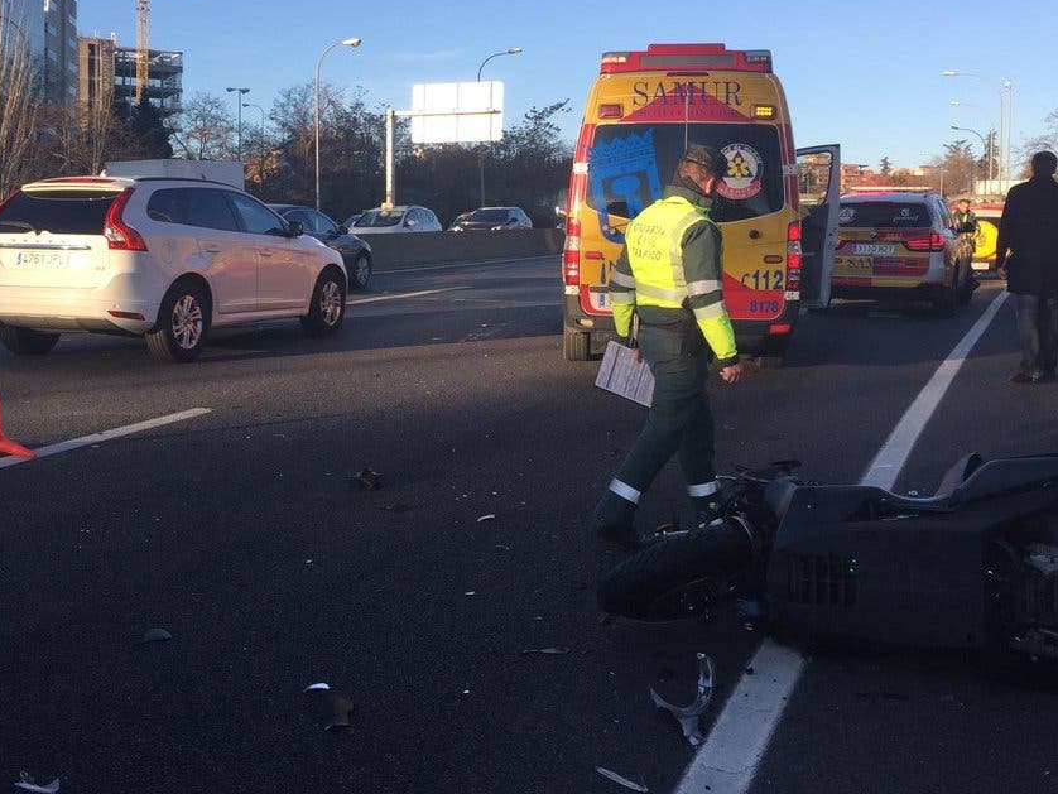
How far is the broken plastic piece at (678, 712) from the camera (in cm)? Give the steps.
Opposite edges: (653, 687), (696, 746)
Real span ≈ 22.2 cm
Apparent span = sqrt((696 - 653)^2 + (746 - 687)^2) = 73 px
Focal length ≈ 1340 px
Distance = focal length * real span / apparent span = 1340 * 22.2 / 73 = 407.5 cm
